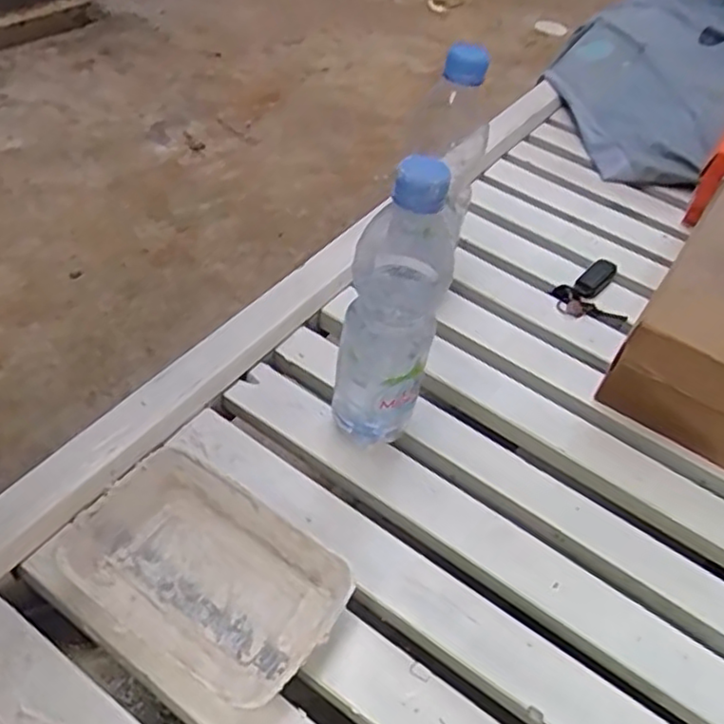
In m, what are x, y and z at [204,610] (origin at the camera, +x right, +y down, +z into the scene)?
(-0.104, 0.164, 0.464)

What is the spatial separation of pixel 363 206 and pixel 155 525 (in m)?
1.093

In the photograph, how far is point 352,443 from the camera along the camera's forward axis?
1.891 ft

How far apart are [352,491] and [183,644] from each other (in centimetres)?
16.6

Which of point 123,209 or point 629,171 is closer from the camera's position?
point 629,171

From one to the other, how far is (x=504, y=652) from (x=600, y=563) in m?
0.115

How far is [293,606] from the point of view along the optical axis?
478mm

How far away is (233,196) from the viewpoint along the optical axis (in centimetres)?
146.2

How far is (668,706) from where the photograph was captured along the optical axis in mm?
470

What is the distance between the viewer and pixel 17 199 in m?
1.352

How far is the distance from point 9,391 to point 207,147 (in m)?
0.732

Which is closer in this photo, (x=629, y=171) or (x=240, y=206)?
(x=629, y=171)

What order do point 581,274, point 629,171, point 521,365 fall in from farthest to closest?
point 629,171
point 581,274
point 521,365

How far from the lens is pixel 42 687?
0.421m

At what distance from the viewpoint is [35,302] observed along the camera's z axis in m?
1.172

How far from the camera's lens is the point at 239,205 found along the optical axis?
1.442 metres

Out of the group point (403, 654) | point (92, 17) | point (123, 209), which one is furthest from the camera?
point (92, 17)

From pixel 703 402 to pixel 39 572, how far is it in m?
0.515

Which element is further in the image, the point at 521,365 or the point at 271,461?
the point at 521,365

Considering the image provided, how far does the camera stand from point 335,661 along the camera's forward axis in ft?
1.489

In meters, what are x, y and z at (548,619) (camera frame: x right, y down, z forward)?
(0.132, 0.183, 0.498)

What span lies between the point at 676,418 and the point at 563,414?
9.3cm

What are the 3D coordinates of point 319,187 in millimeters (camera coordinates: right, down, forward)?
(-94, -386, 1554)
